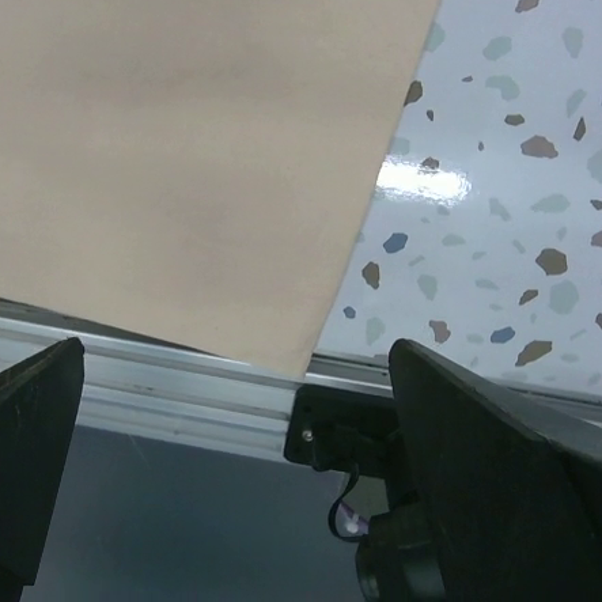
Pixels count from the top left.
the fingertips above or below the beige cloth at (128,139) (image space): Below.
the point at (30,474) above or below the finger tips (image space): Below.
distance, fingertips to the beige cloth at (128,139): 21.4 cm.
